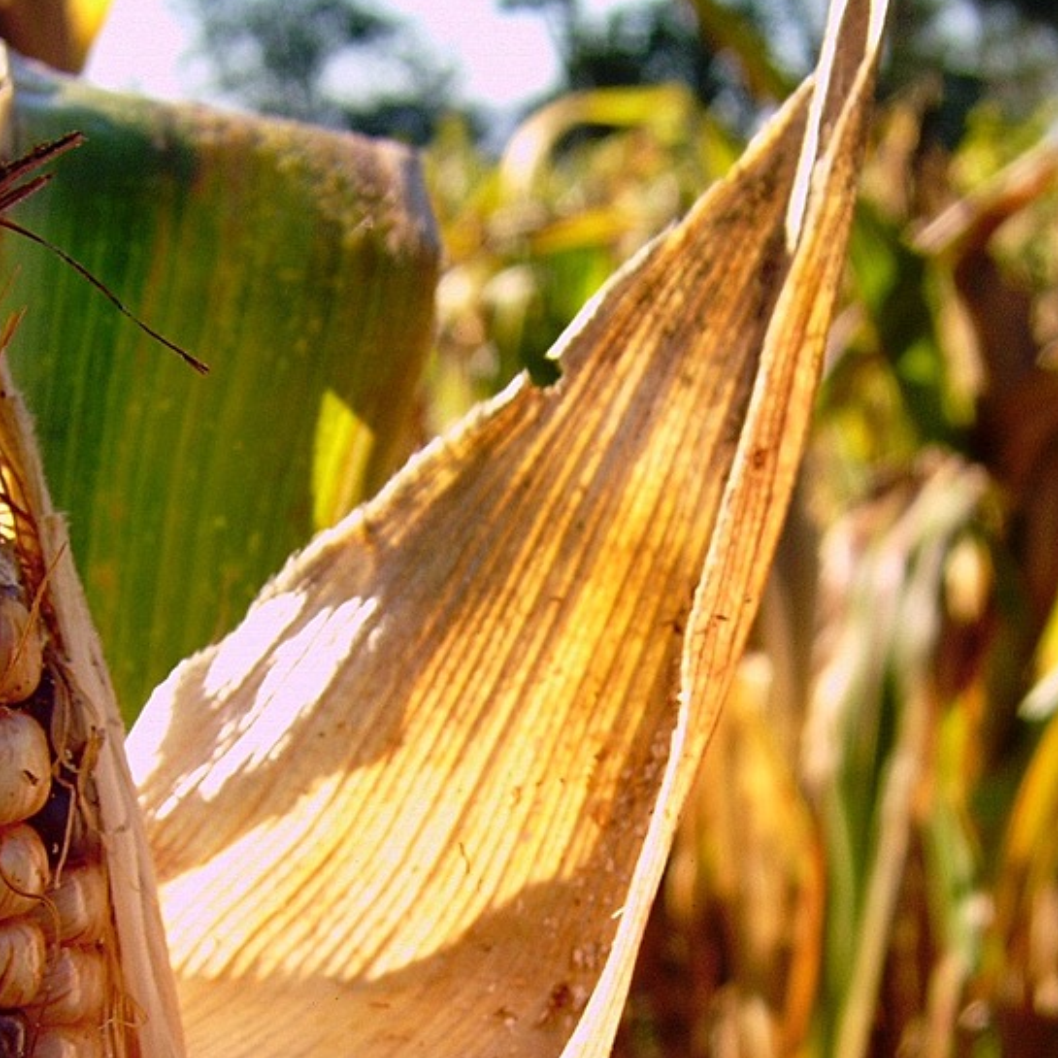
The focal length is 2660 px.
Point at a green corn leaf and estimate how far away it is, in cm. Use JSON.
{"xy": [241, 313], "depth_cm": 22.5}
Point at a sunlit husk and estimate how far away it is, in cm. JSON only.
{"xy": [472, 827], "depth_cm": 18.5}
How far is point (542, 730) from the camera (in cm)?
18.4
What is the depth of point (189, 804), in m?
0.185
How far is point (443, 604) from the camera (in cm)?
18.6
